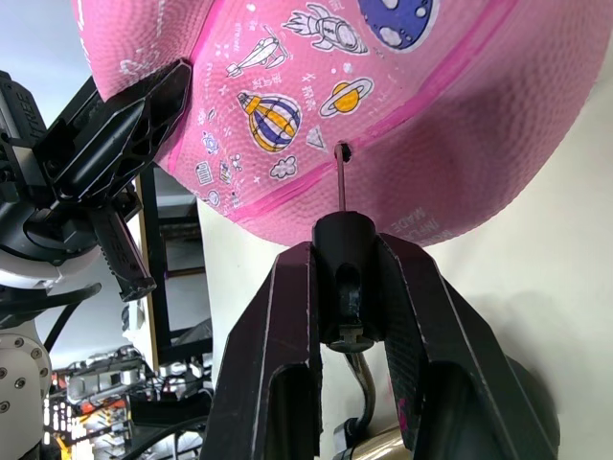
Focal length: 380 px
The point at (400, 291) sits 7 centimetres from the camera.
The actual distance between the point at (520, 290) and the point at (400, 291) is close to 12 centimetres.
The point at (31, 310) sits 18 centimetres from the camera.
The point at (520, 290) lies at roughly 16 centimetres from the camera.
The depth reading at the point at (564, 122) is 9 centimetres.
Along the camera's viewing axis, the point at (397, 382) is 7 centimetres out.
